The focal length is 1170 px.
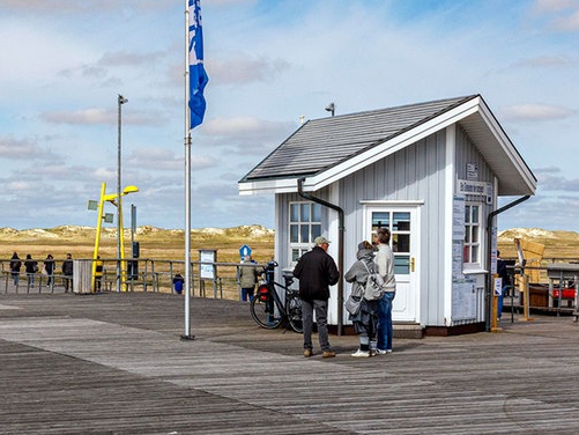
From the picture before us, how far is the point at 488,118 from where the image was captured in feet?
67.5

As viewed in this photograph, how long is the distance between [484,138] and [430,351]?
495 cm

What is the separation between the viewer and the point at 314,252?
16437 mm

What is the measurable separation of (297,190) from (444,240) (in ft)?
8.53

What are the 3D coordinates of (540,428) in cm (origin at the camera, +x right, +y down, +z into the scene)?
(225, 190, 1091)

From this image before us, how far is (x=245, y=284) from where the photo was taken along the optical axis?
68.7 ft

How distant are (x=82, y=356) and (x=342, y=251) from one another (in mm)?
5415

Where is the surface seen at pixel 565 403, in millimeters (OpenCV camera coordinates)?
(2845, 1920, 12560)

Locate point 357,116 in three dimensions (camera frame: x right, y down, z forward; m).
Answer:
(1.28, -1.91, 22.30)

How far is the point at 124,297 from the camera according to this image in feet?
97.3

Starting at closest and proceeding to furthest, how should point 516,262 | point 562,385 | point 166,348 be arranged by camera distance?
point 562,385
point 166,348
point 516,262

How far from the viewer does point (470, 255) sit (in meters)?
21.1

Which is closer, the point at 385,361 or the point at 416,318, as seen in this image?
the point at 385,361

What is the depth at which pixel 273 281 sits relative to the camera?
67.7ft

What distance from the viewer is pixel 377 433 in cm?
1047

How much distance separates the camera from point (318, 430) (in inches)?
414

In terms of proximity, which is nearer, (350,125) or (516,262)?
(350,125)

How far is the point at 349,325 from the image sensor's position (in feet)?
67.2

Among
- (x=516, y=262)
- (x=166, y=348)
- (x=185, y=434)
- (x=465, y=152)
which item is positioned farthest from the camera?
(x=516, y=262)

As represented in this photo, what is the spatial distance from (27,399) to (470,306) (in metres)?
10.6

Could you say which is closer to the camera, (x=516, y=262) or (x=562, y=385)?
(x=562, y=385)

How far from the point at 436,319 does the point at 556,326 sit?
4239 millimetres

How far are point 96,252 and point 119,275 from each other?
6.86ft
